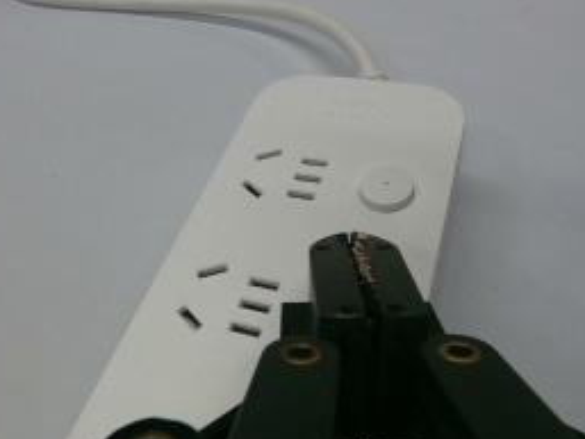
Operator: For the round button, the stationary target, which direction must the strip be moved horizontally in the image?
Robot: Right
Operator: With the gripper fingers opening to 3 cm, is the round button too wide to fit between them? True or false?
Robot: False
